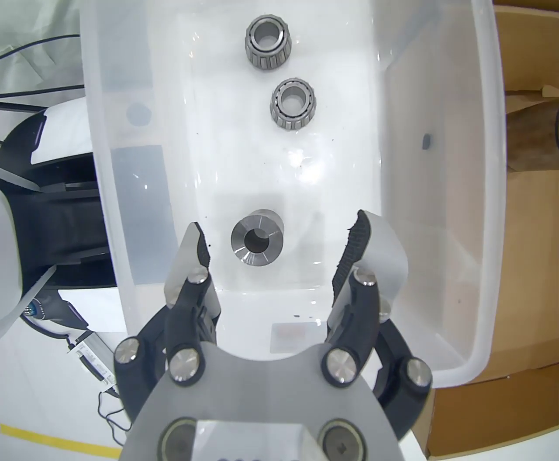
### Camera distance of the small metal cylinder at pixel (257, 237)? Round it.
Somewhere near 15 centimetres.

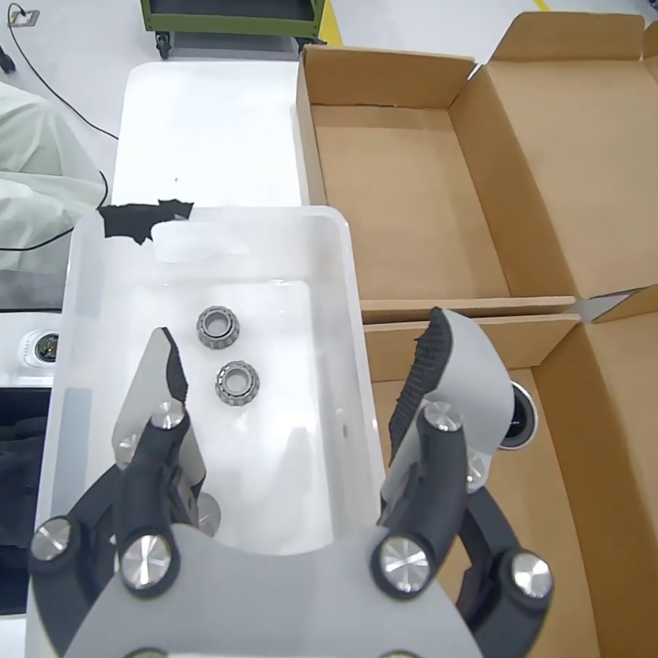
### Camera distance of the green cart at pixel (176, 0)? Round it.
Somewhere near 120 centimetres.

